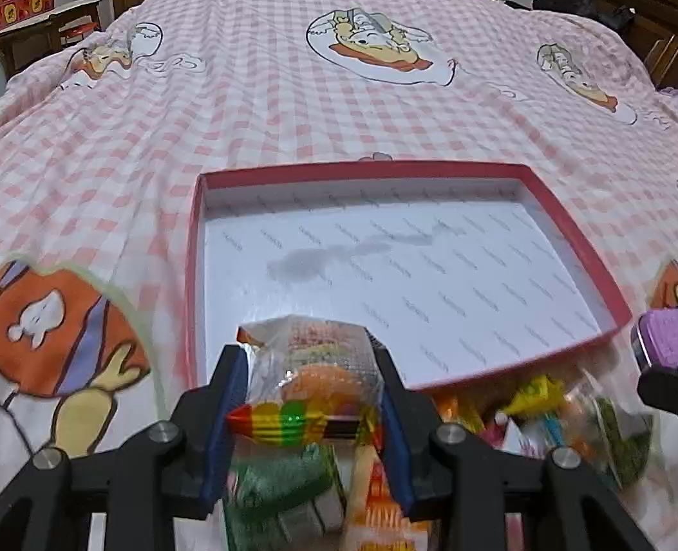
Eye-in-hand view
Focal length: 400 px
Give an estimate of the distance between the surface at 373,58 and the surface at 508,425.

61.5 cm

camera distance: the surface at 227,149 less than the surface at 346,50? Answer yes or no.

Yes

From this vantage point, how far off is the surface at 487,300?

25.3 cm

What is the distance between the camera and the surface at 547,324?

24.6 cm

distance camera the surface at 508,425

16.4 cm

